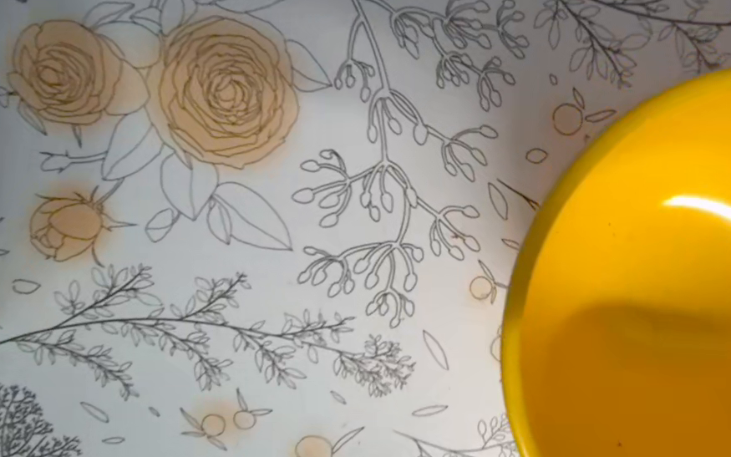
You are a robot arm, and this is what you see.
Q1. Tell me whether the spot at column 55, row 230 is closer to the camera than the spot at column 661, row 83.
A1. no

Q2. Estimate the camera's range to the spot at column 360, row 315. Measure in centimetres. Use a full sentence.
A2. Measured from the camera, the spot at column 360, row 315 is 18.0 centimeters away.

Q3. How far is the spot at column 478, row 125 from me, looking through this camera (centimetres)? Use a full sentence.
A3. The camera sees the spot at column 478, row 125 at a depth of 16.3 centimeters.

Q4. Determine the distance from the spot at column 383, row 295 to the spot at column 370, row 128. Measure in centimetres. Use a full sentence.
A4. Taking depth into account, the spot at column 383, row 295 and the spot at column 370, row 128 are 4.8 centimeters apart.

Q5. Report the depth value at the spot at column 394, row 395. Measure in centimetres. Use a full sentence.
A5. From the viewpoint of this photo, the spot at column 394, row 395 is 18.4 centimeters away.

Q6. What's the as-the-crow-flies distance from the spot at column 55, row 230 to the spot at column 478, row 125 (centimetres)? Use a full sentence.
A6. The Euclidean distance from the spot at column 55, row 230 to the spot at column 478, row 125 measures 12.2 centimeters.

